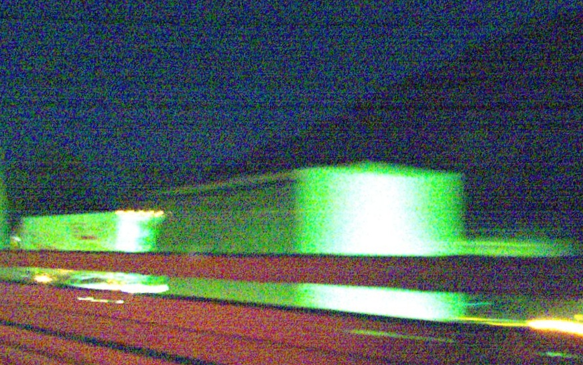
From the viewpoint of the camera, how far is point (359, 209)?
32.5 ft

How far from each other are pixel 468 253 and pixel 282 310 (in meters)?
7.57

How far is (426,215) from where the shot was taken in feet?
35.8

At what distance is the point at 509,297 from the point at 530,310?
4.3 inches

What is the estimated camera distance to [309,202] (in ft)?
33.0

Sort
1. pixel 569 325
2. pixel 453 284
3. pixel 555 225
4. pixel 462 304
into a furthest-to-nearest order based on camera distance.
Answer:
pixel 555 225 → pixel 462 304 → pixel 453 284 → pixel 569 325

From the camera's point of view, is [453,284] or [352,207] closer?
[453,284]

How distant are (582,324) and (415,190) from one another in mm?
8183

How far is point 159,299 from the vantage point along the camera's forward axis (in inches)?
514

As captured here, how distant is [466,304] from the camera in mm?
3613

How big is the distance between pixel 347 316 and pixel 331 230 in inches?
47.9

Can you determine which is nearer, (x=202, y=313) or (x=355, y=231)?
(x=355, y=231)

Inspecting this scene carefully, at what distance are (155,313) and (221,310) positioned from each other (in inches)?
94.2

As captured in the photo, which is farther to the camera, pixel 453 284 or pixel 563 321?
pixel 453 284

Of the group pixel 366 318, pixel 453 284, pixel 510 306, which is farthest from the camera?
pixel 366 318

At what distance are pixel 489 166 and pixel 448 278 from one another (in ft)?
193

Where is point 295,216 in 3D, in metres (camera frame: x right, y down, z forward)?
(0.10, 0.51, 10.23)

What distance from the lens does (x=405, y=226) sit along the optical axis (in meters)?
10.6

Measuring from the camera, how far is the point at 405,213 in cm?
1065

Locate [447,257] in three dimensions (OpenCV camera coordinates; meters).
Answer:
(0.70, 0.33, 2.92)

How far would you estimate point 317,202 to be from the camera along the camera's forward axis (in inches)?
389

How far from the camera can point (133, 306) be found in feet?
46.8

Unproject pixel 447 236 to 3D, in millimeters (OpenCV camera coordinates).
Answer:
(679, 227, 2831)
